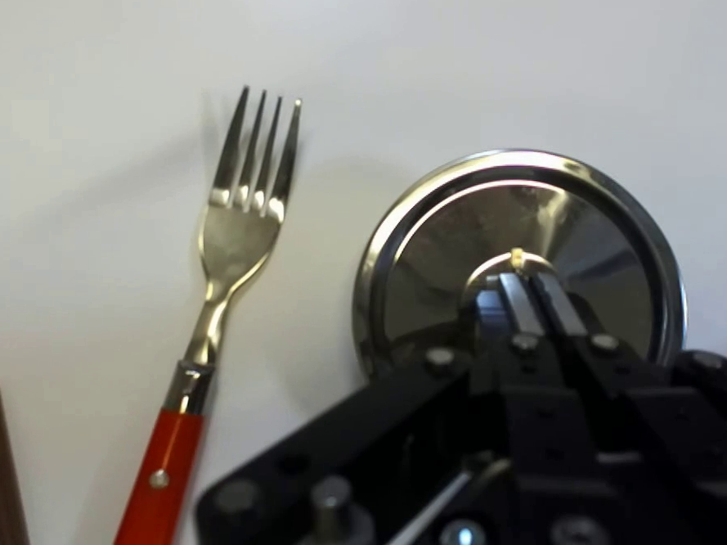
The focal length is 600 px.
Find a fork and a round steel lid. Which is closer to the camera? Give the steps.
Fork: pixel (242, 216), depth ≈ 21.2 cm
Round steel lid: pixel (515, 208), depth ≈ 19.2 cm
Compare the depths: 19.2 < 21.2
Answer: round steel lid
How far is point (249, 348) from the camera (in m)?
0.205
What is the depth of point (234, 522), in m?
0.082
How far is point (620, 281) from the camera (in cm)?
19.2
